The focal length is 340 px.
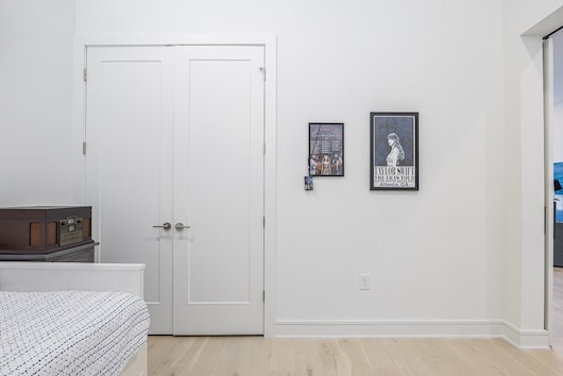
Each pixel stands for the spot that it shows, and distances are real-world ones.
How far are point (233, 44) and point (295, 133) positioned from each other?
0.87m

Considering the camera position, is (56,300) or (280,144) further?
(280,144)

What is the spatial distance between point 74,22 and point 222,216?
6.41ft

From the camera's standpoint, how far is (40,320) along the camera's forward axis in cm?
128

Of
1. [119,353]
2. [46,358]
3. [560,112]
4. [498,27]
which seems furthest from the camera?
[560,112]

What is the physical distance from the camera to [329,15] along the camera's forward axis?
270 centimetres

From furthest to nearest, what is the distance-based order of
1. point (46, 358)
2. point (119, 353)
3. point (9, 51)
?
point (9, 51)
point (119, 353)
point (46, 358)

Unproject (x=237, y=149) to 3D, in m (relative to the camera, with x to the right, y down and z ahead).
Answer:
(-0.35, -0.31, 2.73)

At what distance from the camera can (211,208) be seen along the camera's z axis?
2.73 meters

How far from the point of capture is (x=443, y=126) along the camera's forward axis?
2671 millimetres

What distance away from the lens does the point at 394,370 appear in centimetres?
214

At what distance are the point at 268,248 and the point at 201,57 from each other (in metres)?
1.61

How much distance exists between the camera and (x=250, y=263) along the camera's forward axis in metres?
2.71

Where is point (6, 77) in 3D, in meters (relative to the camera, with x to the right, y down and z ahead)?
(-1.75, -0.71, 2.23)

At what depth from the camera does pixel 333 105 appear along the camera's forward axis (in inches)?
106

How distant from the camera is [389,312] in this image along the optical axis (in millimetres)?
2651

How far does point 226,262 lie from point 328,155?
1.18 metres

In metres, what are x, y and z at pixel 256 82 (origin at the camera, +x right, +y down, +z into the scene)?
(-0.20, -0.84, 2.73)

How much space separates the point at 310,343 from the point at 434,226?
52.3 inches

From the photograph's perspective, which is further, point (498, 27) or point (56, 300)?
point (498, 27)

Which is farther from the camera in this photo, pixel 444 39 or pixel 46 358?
pixel 444 39

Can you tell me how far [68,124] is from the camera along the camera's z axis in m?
2.76

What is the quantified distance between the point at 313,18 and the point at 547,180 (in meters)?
2.15
